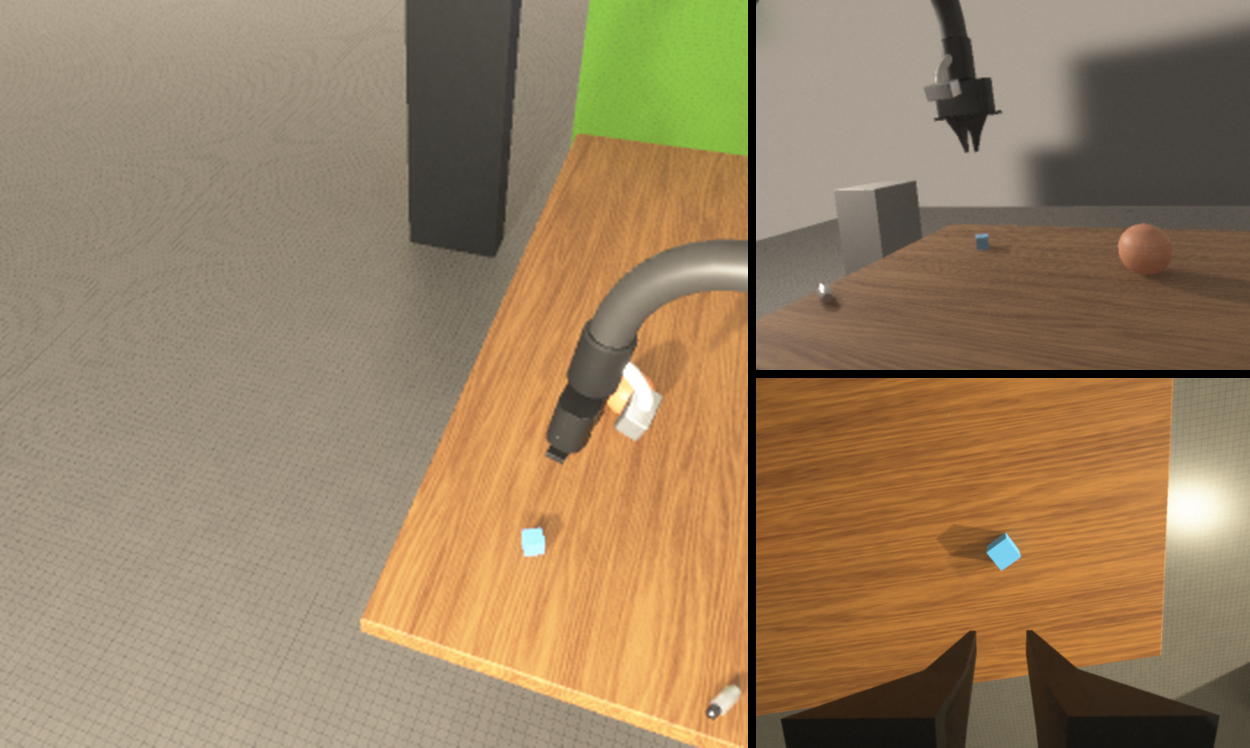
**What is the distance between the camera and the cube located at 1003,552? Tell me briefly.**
I'd estimate 25.0 centimeters.

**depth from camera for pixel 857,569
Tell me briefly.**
27.5 centimeters from the camera.

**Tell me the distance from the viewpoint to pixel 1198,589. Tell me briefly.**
124.3 centimeters.

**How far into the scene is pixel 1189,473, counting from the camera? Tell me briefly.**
107.1 centimeters.

